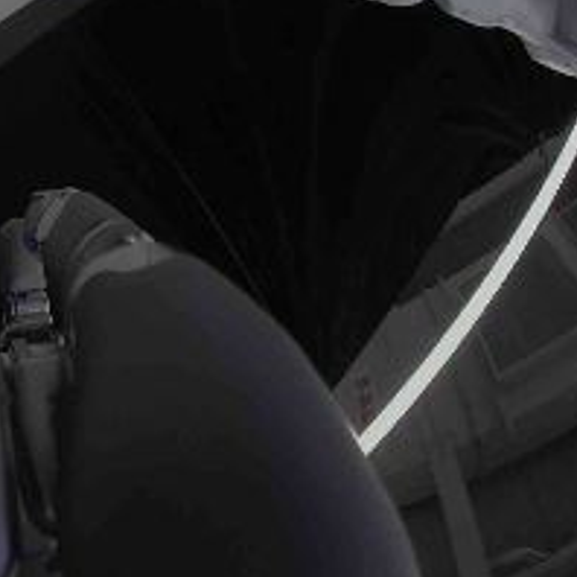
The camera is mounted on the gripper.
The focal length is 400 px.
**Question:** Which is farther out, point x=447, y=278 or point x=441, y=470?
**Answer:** Point x=447, y=278.

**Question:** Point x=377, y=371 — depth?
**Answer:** 2.49 m.

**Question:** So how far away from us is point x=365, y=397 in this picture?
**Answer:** 2.44 m.

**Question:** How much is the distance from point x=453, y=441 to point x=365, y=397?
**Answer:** 0.56 m.

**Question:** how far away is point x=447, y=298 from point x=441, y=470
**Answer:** 0.84 m.

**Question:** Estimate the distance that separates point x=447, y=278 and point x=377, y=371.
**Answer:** 0.68 m.

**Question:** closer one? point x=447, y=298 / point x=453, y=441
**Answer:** Point x=453, y=441.

